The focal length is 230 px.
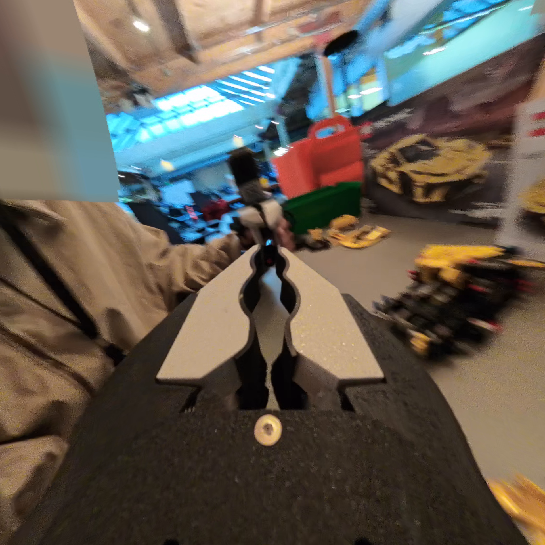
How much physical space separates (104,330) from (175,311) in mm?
297

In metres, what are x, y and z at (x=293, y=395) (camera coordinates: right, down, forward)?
(0.020, 0.119, 0.222)

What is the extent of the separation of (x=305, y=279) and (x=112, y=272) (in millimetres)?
376

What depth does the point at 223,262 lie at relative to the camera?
1.539ft

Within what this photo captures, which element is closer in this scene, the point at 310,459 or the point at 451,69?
the point at 310,459

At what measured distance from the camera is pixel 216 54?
4130 mm

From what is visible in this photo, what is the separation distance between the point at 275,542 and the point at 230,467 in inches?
0.50

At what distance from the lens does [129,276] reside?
39.5 centimetres

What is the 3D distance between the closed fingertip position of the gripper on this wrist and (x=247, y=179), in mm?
273

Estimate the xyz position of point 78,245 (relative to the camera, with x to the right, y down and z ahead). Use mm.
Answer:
(-277, -38, 327)

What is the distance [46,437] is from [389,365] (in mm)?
348

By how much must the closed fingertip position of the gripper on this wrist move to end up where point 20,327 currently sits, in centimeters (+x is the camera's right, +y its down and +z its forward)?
(-26.8, 7.4, 9.2)

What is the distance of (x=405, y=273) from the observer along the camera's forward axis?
371 millimetres

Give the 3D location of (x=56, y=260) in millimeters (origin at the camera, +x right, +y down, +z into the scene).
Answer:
(-286, -16, 303)

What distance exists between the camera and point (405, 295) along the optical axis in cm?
28.8

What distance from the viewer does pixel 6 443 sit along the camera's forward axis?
0.709 ft

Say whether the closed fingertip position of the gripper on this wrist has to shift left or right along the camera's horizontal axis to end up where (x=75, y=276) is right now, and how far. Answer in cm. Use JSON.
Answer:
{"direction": "left", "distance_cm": 26.6}

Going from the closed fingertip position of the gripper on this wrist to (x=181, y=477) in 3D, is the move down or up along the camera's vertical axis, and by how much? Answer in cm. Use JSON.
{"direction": "down", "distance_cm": 5.4}

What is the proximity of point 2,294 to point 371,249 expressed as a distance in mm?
562

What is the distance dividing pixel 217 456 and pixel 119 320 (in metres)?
0.351

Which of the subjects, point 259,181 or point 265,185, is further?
point 265,185

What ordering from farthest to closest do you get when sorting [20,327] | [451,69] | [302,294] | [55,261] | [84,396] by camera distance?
1. [451,69]
2. [55,261]
3. [84,396]
4. [20,327]
5. [302,294]

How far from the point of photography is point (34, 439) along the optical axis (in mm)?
229

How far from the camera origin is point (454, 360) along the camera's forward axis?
21.6cm

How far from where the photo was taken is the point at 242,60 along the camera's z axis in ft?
14.178

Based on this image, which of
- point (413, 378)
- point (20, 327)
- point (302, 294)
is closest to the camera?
point (413, 378)

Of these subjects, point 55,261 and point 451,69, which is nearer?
point 55,261
